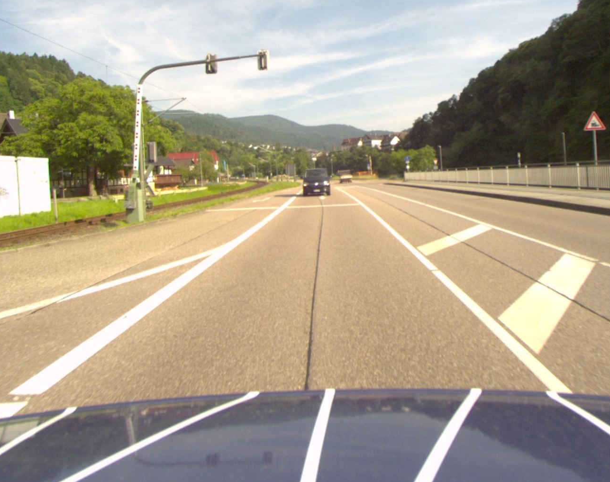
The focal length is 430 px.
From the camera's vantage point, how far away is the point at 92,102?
40.1 metres

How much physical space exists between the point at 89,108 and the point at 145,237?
37673 mm

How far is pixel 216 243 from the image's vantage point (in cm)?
1106

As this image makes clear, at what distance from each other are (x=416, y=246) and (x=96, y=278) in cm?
615

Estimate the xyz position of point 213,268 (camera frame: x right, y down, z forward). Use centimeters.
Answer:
(-162, 45, 814)

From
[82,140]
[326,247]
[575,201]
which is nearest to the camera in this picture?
[326,247]

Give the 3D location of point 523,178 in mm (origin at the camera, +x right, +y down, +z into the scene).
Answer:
(12073, -3422, 22779)

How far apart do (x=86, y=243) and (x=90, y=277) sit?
4699 millimetres

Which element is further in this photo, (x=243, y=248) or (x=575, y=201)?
(x=575, y=201)

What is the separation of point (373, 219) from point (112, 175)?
42.3 m

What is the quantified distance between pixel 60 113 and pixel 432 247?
145 ft

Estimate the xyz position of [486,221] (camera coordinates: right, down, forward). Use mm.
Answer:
(5378, -616, 12443)

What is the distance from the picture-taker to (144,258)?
31.5ft

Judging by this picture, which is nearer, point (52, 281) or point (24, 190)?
point (52, 281)

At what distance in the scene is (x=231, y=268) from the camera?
809cm

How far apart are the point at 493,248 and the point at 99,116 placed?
39.5 meters

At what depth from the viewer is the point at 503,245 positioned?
8793 mm

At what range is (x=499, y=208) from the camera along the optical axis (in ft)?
51.5

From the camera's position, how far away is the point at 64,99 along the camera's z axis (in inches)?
1776

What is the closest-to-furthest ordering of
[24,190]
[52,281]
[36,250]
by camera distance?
1. [52,281]
2. [36,250]
3. [24,190]

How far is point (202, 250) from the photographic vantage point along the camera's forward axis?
10129 mm

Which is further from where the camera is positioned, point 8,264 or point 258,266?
point 8,264

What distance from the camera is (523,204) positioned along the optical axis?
16.0 meters
